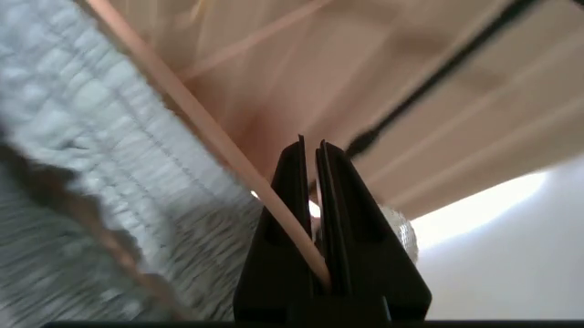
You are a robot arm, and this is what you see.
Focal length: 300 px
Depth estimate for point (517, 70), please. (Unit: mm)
~577 mm.

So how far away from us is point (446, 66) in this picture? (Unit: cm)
~58.3 cm.

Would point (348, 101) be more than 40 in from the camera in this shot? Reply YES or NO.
NO.

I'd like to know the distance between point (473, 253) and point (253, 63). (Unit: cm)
~94.1 cm.

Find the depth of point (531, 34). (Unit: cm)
~51.2 cm.

